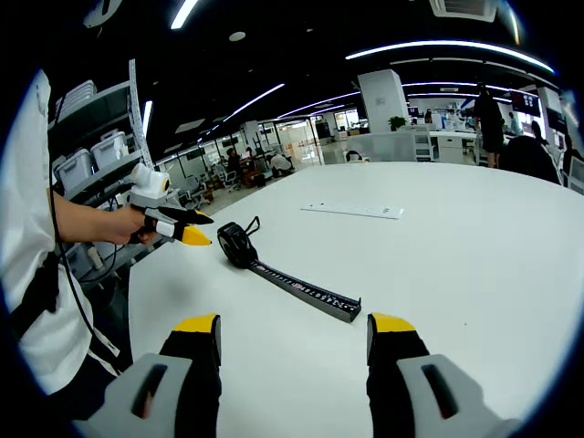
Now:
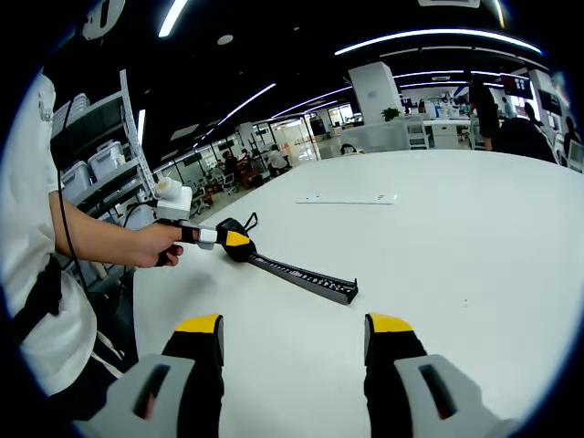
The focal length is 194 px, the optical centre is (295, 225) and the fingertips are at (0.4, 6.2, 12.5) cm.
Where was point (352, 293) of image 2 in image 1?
[355, 311]
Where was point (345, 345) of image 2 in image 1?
[346, 362]
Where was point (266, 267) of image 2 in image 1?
[268, 277]
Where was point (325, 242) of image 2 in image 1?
[328, 254]
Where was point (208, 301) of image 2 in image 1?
[207, 305]
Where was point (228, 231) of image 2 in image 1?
[230, 236]
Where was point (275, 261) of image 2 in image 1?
[277, 271]
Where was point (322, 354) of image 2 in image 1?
[323, 369]
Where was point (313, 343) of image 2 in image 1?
[314, 358]
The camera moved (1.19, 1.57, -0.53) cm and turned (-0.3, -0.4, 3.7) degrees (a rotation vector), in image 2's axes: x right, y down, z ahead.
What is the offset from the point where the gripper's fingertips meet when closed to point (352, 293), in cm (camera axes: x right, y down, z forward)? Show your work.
Match in image 1: (355, 311)
Lens distortion: too large to triangulate
Estimated depth ≈ 21.7 cm
Right of the camera ≈ 6.8 cm
Down from the camera ≈ 8.2 cm
Offset = (right, down, depth) - fingertips = (6.8, 8.2, 21.7) - (0.4, 6.2, 12.5) = (6.4, 2.0, 9.2) cm
Between the fingers? no
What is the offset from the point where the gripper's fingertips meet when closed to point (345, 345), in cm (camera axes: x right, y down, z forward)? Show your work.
Match in image 1: (346, 362)
Lens distortion: too large to triangulate
Estimated depth ≈ 16.9 cm
Right of the camera ≈ 5.2 cm
Down from the camera ≈ 12.5 cm
Offset = (right, down, depth) - fingertips = (5.2, 12.5, 16.9) - (0.4, 6.2, 12.5) = (4.8, 6.3, 4.4) cm
Between the fingers? no
